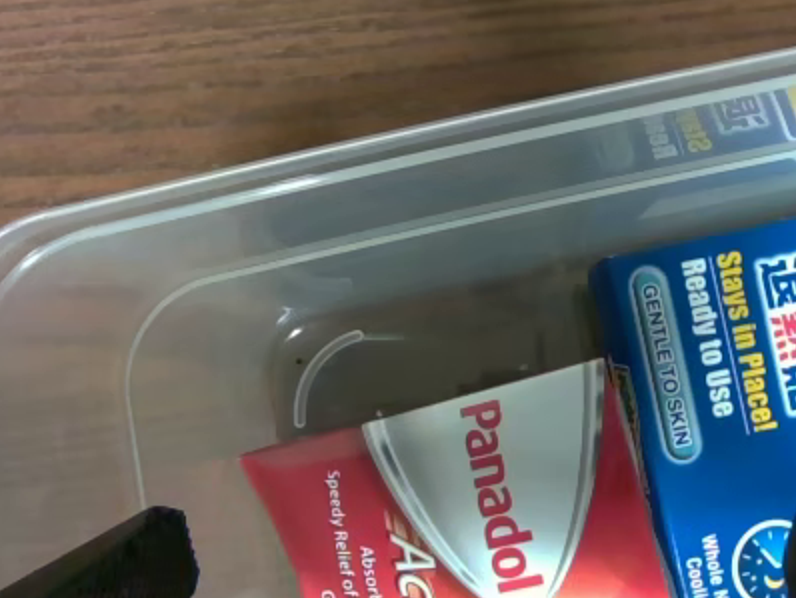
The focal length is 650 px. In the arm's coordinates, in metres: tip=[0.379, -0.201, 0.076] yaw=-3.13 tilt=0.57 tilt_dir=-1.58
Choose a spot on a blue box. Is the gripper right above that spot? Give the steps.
Blue box: at (777, 349)
Where the gripper would land: (464, 495)
Offset right in the image ≈ 0.070 m
Offset up in the image ≈ 0.031 m
Image right, in the arm's axes = (cos(yaw), sin(yaw)) = (cos(-3.13), sin(-3.13)) = (-1.000, -0.012)
Image up, in the arm's axes = (-sin(yaw), cos(yaw)) = (0.012, -1.000)
Move = offset right × image right + offset up × image up = 0.070 × (-1.000, -0.012) + 0.031 × (0.012, -1.000) = (-0.070, -0.032) m
New position = tip + move = (0.379, -0.201) + (-0.070, -0.032) = (0.309, -0.233) m
Distance to move = √((-0.070)² + (-0.032)²) = 0.077 m
Lined up (within 0.02 m)? 0.077 ≥ 0.02, so no
